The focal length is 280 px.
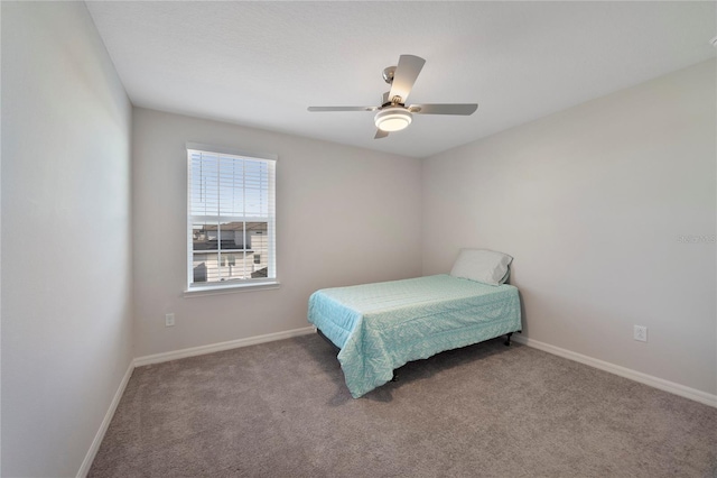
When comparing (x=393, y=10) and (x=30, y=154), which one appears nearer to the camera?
(x=30, y=154)

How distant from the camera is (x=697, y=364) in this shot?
2.09 metres

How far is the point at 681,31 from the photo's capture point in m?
1.75

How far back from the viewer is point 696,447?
1646mm

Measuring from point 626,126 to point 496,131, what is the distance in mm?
1189

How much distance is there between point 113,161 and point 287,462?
2.30m

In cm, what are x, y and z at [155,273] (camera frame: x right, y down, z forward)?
(-198, 33, 276)

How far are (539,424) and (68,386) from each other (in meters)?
2.63

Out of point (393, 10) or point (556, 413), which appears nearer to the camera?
point (393, 10)

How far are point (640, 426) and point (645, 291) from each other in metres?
1.08

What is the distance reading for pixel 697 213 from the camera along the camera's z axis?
2.09 m

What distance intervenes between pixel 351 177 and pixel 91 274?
284cm

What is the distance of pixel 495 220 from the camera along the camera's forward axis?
347cm

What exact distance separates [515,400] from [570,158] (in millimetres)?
2283

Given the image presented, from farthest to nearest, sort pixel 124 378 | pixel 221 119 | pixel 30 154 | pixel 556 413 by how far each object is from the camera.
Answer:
pixel 221 119
pixel 124 378
pixel 556 413
pixel 30 154

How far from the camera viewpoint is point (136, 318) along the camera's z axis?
8.80 feet

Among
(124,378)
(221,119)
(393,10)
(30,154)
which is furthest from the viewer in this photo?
(221,119)

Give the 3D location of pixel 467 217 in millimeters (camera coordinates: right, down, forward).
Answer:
(1472, -294, 3816)

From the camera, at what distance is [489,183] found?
3535 mm

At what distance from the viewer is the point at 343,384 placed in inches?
92.5

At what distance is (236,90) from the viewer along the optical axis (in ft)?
7.82

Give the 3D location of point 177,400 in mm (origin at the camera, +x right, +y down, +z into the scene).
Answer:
(-1360, 1208, 2129)

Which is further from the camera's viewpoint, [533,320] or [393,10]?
[533,320]
